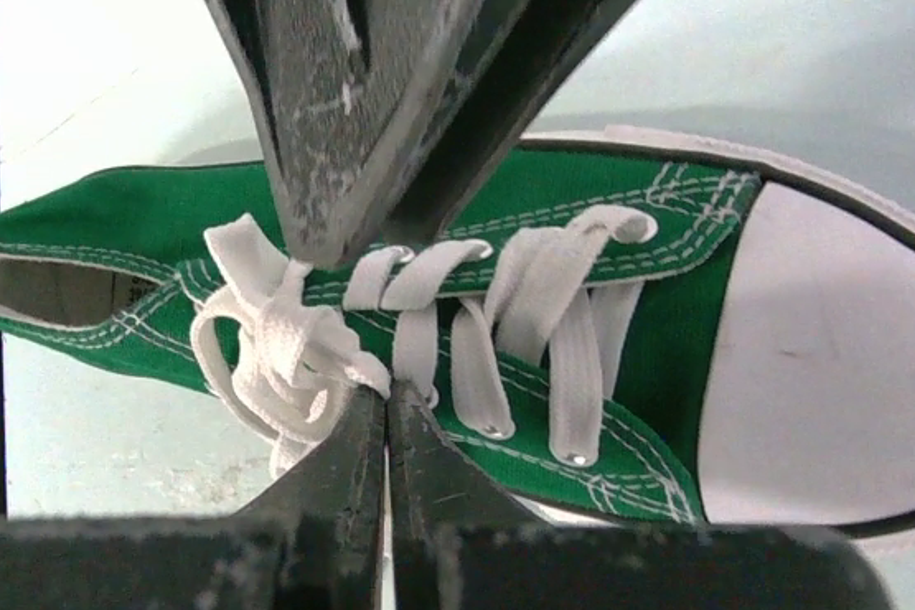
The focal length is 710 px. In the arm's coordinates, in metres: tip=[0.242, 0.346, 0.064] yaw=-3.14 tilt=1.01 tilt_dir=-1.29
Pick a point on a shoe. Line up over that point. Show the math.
Shoe: pixel (704, 342)
Spot straight below the gripper: (465, 385)
Offset right in the image ≈ 0.062 m
Offset up in the image ≈ 0.011 m
Image right, in the arm's axes = (cos(yaw), sin(yaw)) = (cos(-3.14), sin(-3.14)) = (-1.000, -0.002)
Image up, in the arm's axes = (-sin(yaw), cos(yaw)) = (0.002, -1.000)
Move = offset right * image right + offset up * image up = 0.062 * (-1.000, -0.002) + 0.011 * (0.002, -1.000) = (-0.062, -0.011) m
New position = tip + move = (0.242, 0.346) + (-0.062, -0.011) = (0.180, 0.335) m
Length of the move = sqrt((-0.062)^2 + (-0.011)^2) = 0.063 m
Lined up already (within 0.02 m)? 0.063 >= 0.02, so no
